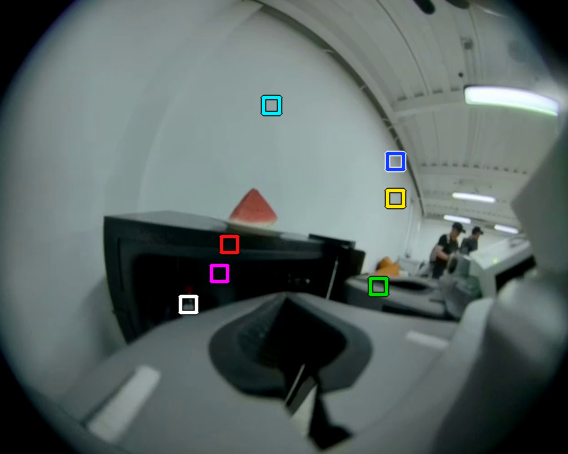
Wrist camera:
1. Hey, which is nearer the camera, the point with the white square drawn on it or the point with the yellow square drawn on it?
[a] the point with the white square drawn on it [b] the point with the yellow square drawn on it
[a]
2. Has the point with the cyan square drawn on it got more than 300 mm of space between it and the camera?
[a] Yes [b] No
[a]
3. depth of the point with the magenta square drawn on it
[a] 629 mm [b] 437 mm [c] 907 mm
[b]
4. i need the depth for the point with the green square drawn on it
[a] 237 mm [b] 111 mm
[b]
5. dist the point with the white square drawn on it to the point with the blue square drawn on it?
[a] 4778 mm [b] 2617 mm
[b]
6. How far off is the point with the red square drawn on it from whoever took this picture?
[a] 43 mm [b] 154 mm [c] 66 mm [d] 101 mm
[b]
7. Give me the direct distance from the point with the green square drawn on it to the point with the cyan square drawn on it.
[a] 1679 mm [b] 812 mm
[b]
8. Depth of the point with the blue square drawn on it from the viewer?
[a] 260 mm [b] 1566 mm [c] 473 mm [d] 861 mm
[b]
